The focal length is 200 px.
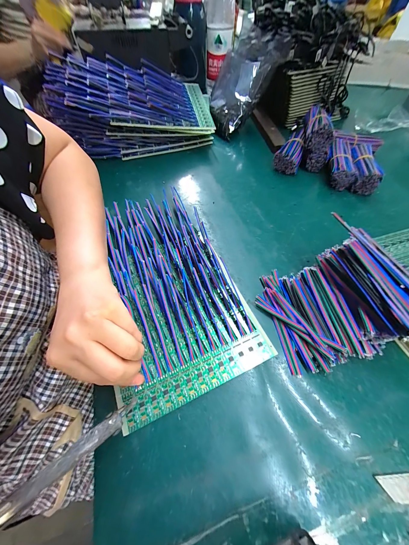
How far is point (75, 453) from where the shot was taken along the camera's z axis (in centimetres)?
13.7

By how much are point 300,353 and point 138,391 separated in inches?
6.72

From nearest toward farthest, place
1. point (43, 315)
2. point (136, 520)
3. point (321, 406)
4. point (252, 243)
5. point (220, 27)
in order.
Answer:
point (136, 520)
point (321, 406)
point (43, 315)
point (252, 243)
point (220, 27)

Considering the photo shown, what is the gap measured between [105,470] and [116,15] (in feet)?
2.304

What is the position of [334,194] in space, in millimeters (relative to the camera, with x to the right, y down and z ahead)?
(232, -140, 364)

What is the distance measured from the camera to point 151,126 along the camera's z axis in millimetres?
375

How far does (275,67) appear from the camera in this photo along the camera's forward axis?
0.390m

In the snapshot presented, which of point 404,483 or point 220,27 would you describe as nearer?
point 404,483

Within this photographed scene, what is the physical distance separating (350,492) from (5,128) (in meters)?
0.432

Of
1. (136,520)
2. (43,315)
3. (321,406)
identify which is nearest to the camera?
(136,520)

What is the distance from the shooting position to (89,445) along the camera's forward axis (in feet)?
0.470

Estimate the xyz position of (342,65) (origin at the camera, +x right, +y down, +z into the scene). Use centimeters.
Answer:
(28.9, -43.4, 42.7)

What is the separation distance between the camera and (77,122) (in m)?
0.360

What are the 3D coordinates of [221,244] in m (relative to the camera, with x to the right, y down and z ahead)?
(0.025, -0.043, 0.308)

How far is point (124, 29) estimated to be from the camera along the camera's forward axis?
400mm

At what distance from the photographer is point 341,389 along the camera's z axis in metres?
0.202

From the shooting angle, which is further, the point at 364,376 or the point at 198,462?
the point at 364,376

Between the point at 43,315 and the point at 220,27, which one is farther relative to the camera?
the point at 220,27

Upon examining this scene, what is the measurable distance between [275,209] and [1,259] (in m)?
0.345

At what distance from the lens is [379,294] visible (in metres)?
0.191

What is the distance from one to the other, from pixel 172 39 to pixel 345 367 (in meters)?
0.683

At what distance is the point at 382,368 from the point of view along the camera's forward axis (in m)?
0.214

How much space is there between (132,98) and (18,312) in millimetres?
385
